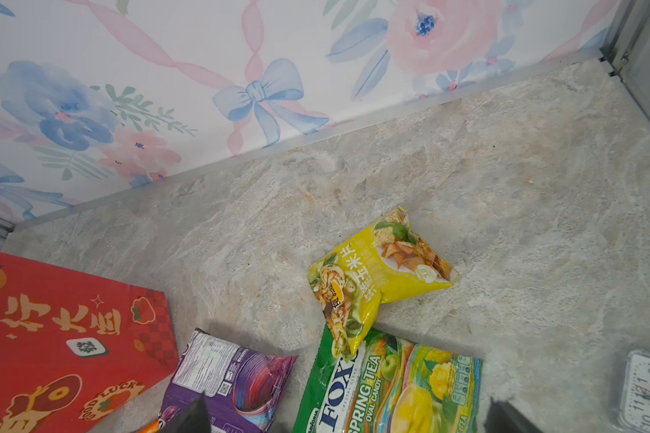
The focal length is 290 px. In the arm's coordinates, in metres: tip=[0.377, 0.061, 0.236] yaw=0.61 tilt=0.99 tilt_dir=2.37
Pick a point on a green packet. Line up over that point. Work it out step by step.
Green packet: pixel (385, 426)
Going straight down, the gripper lands at: (408, 417)
Gap right in the image ≈ -0.021 m
Gap up in the image ≈ -0.006 m
Image right, in the arm's axes = (cos(yaw), sin(yaw)) = (cos(0.61), sin(0.61)) = (0.820, 0.573)
Image up, in the arm's axes = (-sin(yaw), cos(yaw)) = (-0.573, 0.820)
Move = gap right × image right + gap up × image up = -0.021 × (0.820, 0.573) + (-0.006) × (-0.573, 0.820) = (-0.014, -0.017) m
New position = tip + move = (0.377, 0.061) + (-0.014, -0.017) = (0.363, 0.044) m
Length of the move = √((-0.014)² + (-0.017)²) = 0.022 m
Lined up before moving (within 0.02 m)? 0.022 ≥ 0.02, so no
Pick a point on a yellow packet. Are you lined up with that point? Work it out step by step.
Yellow packet: pixel (385, 266)
Going straight down, the gripper lands at: (408, 417)
Gap right in the image ≈ -0.009 m
Gap up in the image ≈ 0.131 m
Image right, in the arm's axes = (cos(yaw), sin(yaw)) = (cos(0.61), sin(0.61)) = (0.820, 0.573)
Image up, in the arm's axes = (-sin(yaw), cos(yaw)) = (-0.573, 0.820)
Move = gap right × image right + gap up × image up = -0.009 × (0.820, 0.573) + 0.131 × (-0.573, 0.820) = (-0.082, 0.102) m
New position = tip + move = (0.377, 0.061) + (-0.082, 0.102) = (0.295, 0.163) m
Length of the move = √((-0.082)² + 0.102²) = 0.131 m
Lined up (within 0.02 m)? 0.131 ≥ 0.02, so no
